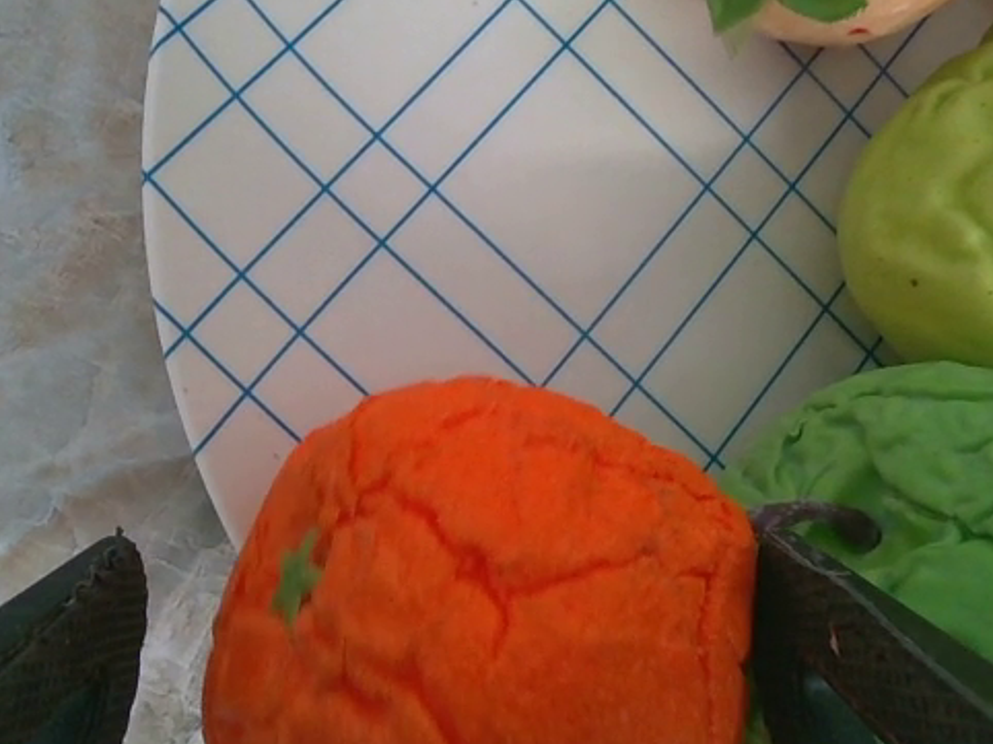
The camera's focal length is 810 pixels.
Operator: From the camera's view, the pear at [983, 194] is on which side of the orange at [481, 596]: right or left?
Robot: right
Operator: In top-left-origin pixel coordinates, is the y of the pear at [983, 194] minus the y of the green apple at [963, 493] positive or negative?
Robot: negative
Operator: Rotate the picture 90 degrees anticlockwise: which edge, bottom or top, is the green apple at [963, 493] now closer to?
Robot: top
Operator: Moving your eyes downward from the top of the picture, which do you hit first: the pear at [983, 194] or the green apple at [963, 493]?
Robot: the pear
Operator: If the orange at [481, 596] got shoved toward the green apple at [963, 493], would it move to the right from the camera's view?
Robot: yes
Operator: If the image were cropped to keep only x < width / 2, would the pear at [983, 194] be cut out?
Robot: yes
